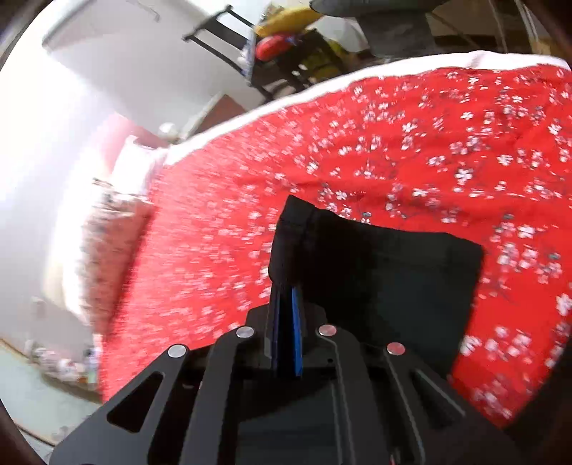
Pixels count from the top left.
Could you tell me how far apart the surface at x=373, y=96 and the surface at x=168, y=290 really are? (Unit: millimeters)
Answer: 426
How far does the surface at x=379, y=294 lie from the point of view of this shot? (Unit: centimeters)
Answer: 13.0
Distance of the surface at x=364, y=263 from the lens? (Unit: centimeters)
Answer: 13.7
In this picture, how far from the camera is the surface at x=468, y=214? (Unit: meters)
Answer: 0.099
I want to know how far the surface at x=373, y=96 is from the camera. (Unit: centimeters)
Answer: 20.4
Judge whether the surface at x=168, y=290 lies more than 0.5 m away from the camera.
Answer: no
